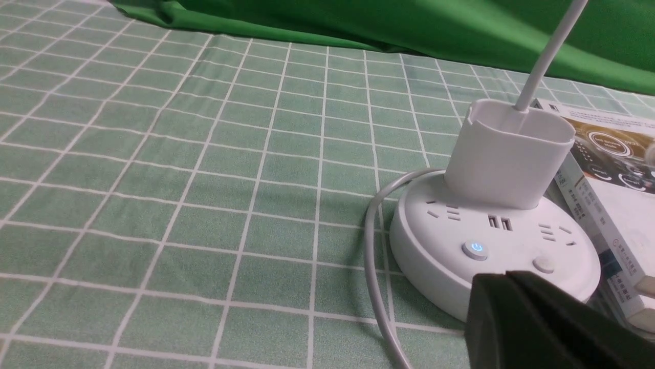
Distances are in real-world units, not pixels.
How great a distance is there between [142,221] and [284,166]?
0.401 ft

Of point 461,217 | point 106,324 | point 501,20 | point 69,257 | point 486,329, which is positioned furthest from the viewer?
point 501,20

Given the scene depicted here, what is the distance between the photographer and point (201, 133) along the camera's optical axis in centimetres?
40.9

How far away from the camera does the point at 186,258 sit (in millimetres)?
293

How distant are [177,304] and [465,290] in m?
0.166

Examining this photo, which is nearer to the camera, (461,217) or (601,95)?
(461,217)

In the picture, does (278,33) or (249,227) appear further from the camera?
(278,33)

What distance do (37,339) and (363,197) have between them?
0.759 ft

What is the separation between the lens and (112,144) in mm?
379

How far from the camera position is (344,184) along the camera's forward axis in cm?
37.9

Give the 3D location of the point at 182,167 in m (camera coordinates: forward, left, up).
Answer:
(0.367, 0.116, 0.018)

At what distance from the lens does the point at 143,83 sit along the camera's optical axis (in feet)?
1.527

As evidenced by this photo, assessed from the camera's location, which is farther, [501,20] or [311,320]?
[501,20]

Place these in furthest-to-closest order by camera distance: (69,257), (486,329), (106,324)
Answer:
(69,257) > (106,324) > (486,329)

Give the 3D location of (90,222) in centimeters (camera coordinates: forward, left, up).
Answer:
(30.6, 15.7, -2.1)

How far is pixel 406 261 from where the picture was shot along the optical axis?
0.301 metres

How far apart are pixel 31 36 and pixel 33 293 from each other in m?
0.382

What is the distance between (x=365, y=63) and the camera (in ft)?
1.928

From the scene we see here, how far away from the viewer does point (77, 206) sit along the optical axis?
317mm

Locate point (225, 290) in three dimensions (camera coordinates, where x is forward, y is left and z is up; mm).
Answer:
(277, 62, -60)

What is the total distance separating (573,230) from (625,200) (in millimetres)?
60

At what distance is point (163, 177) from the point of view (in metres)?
0.354
